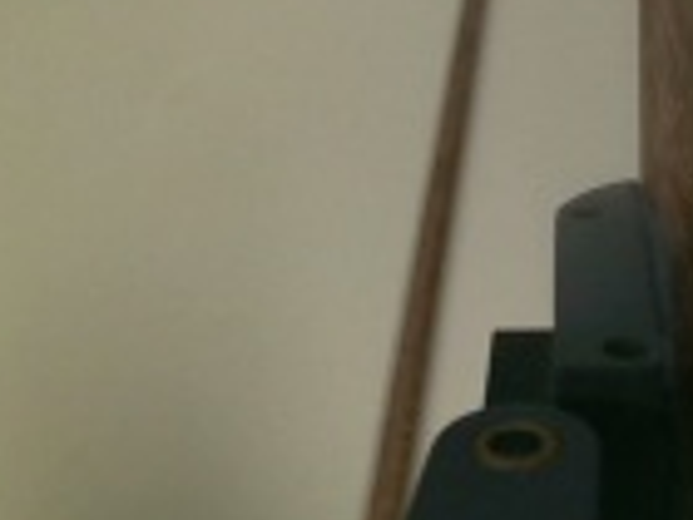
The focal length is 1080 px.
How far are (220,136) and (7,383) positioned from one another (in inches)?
3.48

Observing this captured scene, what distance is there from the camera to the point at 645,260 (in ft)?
0.28

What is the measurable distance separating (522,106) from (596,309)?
197mm

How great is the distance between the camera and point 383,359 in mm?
256

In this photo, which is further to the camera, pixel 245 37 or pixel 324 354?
pixel 245 37

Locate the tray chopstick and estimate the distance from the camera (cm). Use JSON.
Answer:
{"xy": [447, 156], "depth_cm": 27.6}

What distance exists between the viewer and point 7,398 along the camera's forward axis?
0.32 m

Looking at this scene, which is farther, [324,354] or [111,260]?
[111,260]

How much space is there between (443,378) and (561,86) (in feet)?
0.26

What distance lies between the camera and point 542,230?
0.25 metres

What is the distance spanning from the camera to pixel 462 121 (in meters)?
0.28

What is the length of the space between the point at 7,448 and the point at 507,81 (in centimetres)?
16.2

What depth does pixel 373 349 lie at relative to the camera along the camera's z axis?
0.852ft

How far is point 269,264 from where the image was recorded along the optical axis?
291 millimetres

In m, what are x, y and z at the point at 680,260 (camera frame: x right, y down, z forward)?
(0.030, 0.000, 0.095)

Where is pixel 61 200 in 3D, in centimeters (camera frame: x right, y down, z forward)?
(-8.3, -1.8, 35.0)

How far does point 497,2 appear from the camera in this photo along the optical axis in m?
0.29
